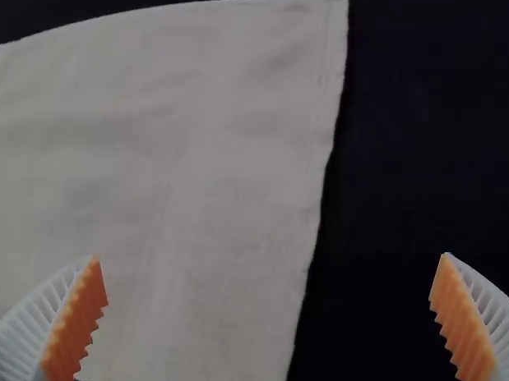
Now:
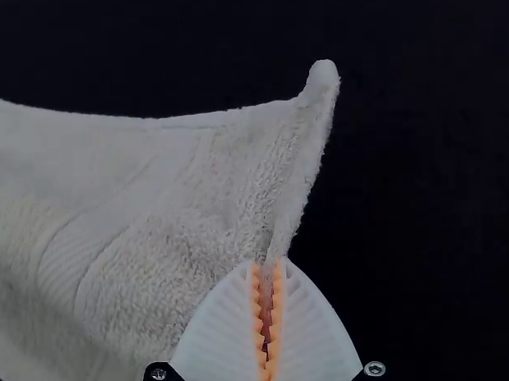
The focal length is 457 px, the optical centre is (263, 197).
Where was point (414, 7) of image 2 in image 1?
out of view
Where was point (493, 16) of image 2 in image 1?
out of view
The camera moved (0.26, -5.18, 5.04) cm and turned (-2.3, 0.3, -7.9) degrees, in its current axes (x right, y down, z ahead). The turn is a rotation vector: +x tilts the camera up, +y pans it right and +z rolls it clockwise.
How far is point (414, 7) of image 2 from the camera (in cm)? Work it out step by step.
Same point in image 1: out of view, so can't triangulate
Depth ≈ 24.1 cm
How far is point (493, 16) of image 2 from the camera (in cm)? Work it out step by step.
Same point in image 1: out of view, so can't triangulate
Depth ≈ 22.8 cm
